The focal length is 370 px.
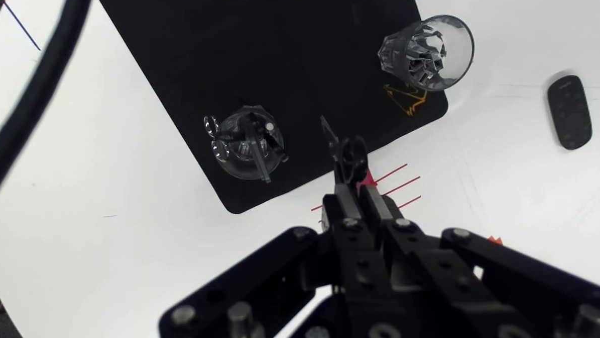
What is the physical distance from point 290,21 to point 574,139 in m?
0.474

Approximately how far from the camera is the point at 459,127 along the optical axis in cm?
55.8

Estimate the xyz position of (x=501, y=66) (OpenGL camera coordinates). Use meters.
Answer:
(0.292, 0.149, -0.534)

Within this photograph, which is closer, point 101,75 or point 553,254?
point 101,75

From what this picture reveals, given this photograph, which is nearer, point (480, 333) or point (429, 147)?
point (480, 333)

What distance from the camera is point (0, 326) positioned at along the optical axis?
1379 mm

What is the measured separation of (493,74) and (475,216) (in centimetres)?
22.9

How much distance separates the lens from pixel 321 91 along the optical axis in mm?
518

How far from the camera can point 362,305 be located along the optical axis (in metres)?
0.084

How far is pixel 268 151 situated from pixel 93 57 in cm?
30.2

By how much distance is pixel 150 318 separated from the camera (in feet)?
2.028

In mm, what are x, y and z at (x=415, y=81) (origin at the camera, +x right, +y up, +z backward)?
(129, 98, -409)

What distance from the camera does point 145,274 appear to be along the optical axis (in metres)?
0.591

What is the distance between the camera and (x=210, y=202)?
562 mm

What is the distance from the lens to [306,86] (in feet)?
1.684

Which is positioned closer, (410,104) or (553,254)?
(410,104)

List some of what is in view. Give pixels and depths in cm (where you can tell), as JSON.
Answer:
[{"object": "scissors", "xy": [343, 158]}, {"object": "pink strip", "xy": [368, 180]}, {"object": "dark remote", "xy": [569, 112], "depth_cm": 56.0}, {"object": "clear glass", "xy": [456, 54]}, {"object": "black mat", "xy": [294, 46], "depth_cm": 49.5}]

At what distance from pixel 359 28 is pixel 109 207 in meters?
0.448
